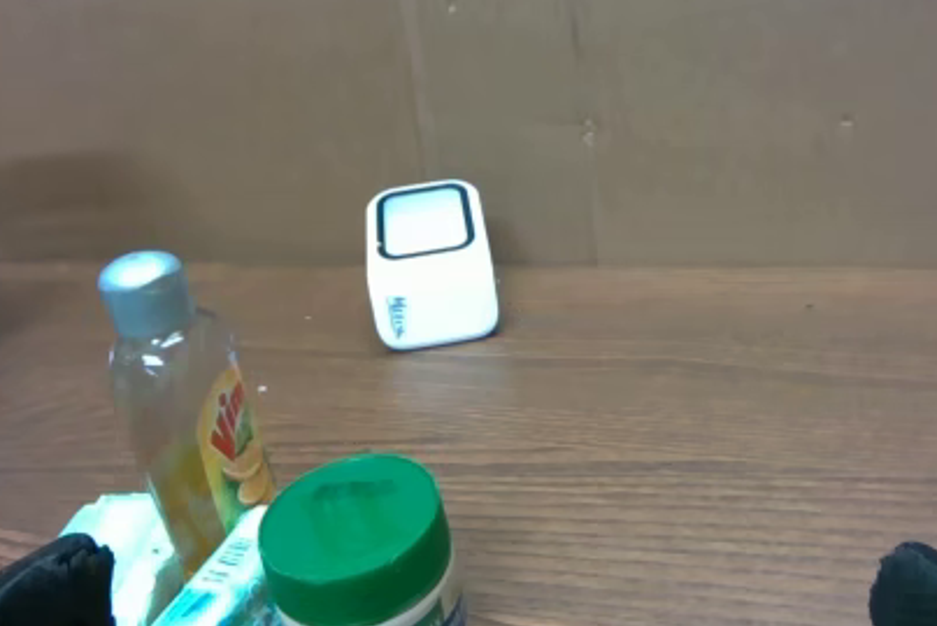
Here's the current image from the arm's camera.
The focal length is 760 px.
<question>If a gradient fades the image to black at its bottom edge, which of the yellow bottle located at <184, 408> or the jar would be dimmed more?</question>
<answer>the jar</answer>
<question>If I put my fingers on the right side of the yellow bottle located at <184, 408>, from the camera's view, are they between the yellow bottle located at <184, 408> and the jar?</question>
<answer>yes</answer>
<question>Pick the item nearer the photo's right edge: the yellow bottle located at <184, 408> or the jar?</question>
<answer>the jar</answer>
